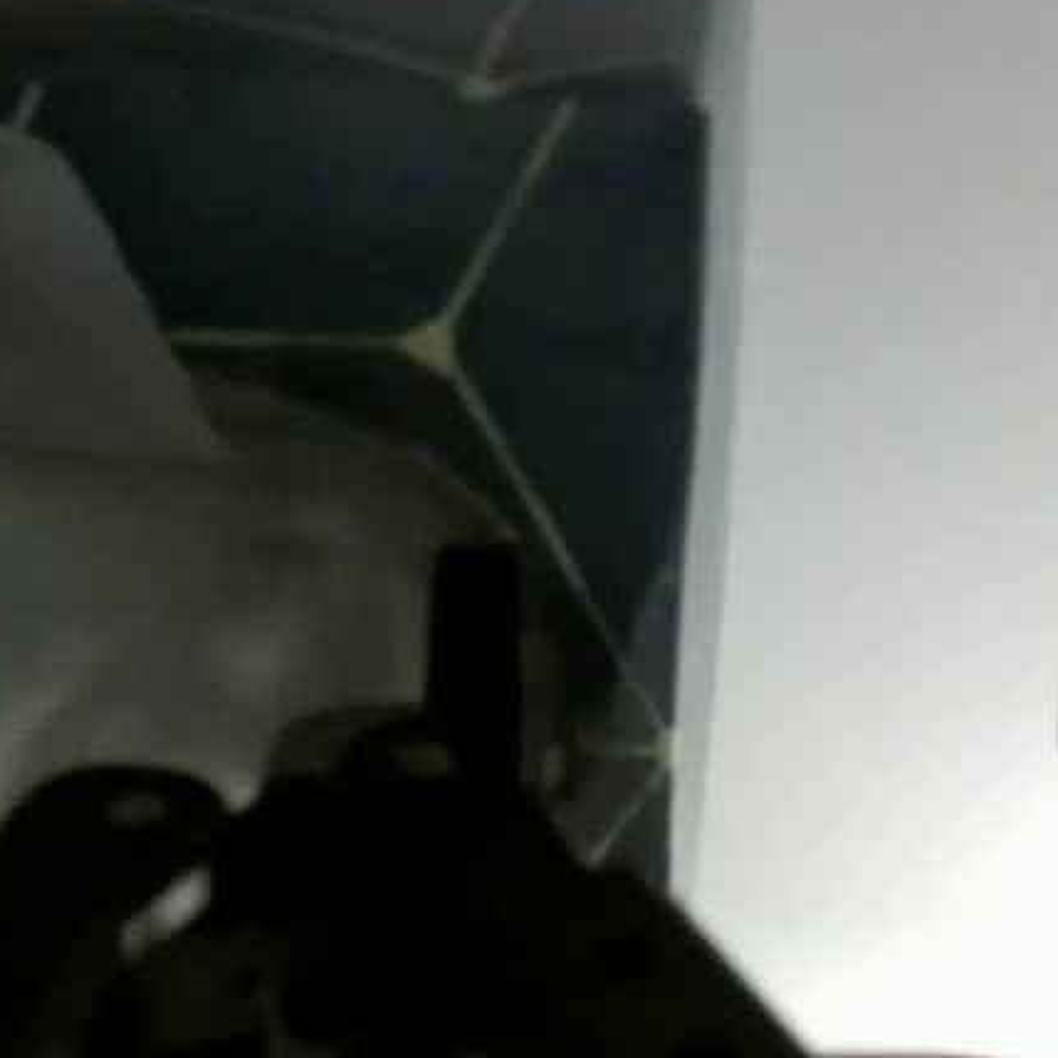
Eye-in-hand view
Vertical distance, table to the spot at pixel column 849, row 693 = 0.0 cm
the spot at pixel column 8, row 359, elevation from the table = 15.0 cm
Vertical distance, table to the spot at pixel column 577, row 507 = 13.0 cm
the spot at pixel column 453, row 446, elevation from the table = 13.1 cm
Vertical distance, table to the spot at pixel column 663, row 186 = 12.9 cm
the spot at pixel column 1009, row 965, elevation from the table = 0.0 cm
